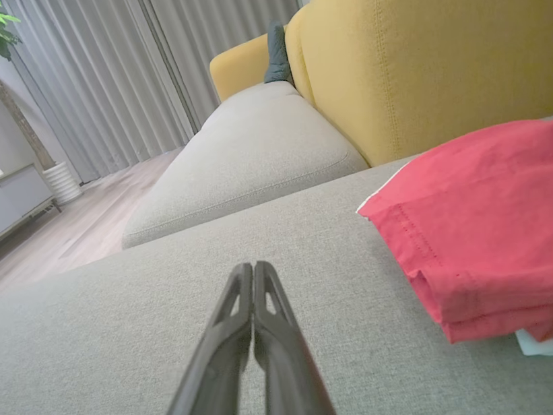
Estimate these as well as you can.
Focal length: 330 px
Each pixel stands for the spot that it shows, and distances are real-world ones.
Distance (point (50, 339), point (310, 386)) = 14.6 inches
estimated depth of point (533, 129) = 8.8 inches
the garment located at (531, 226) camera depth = 6.8 inches
